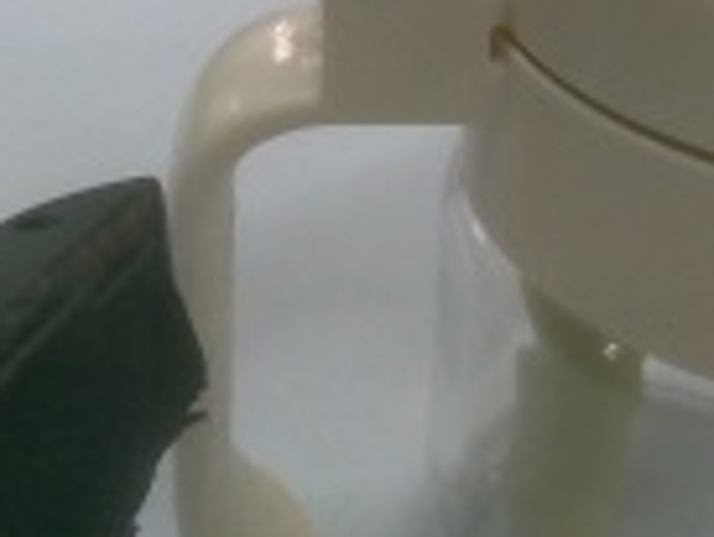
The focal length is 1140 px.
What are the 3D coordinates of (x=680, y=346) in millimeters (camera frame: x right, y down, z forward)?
(32, 8, 111)

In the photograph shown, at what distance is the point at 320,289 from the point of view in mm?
230

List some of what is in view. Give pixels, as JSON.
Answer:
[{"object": "cream handle", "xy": [211, 294]}]

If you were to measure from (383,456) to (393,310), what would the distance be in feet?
0.120

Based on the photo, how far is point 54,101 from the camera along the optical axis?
0.281 meters

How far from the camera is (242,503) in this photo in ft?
0.552

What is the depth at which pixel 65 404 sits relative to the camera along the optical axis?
81 mm

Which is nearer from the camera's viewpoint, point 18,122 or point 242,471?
point 242,471

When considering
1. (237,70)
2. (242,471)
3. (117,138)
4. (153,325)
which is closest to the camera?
(153,325)

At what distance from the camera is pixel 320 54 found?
0.117 m

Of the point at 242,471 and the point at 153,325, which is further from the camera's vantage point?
the point at 242,471

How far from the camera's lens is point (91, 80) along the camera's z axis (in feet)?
0.949

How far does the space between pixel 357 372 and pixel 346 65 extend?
106mm

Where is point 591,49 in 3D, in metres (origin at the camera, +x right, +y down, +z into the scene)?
(0.022, -0.020, 0.102)

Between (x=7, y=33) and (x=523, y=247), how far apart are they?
22.1 centimetres

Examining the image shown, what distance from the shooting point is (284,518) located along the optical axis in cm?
17.8

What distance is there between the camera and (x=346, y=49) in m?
0.113
